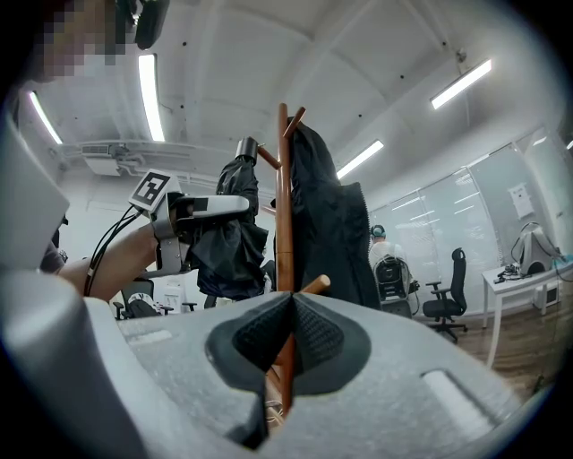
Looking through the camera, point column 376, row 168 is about 118 inches away.
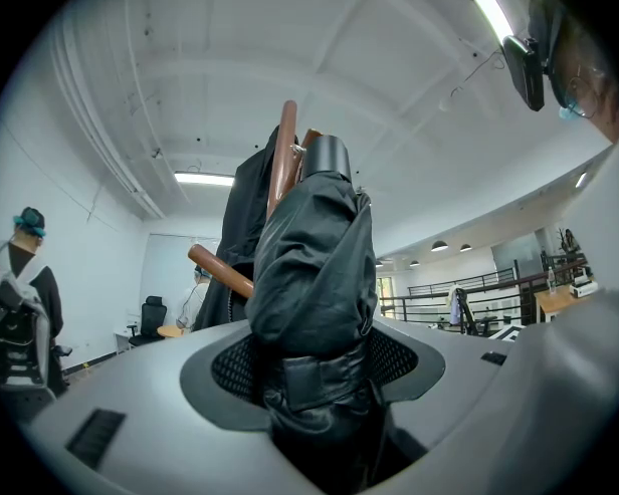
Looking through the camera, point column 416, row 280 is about 198 inches away.
